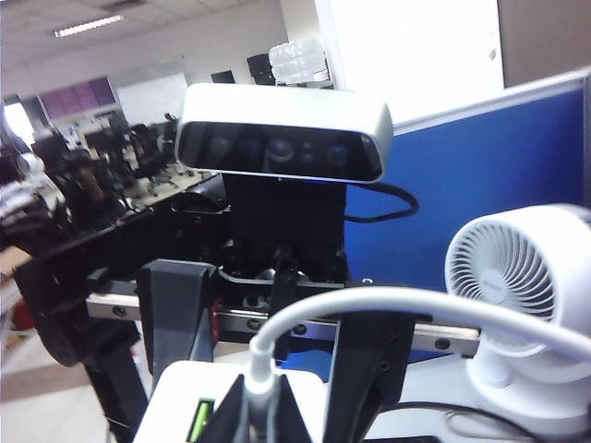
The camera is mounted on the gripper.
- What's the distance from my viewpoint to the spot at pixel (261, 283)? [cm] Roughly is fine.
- I'd estimate 18 centimeters.
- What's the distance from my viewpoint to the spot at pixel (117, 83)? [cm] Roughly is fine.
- I'd estimate 560 centimeters.
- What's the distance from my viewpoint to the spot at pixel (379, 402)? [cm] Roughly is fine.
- I'd estimate 17 centimeters.
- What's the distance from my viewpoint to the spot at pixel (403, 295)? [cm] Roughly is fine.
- I'd estimate 10 centimeters.
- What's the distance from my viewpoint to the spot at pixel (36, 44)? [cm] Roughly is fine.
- I'd estimate 542 centimeters.
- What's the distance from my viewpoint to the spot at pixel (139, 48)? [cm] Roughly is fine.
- I'd estimate 551 centimeters.
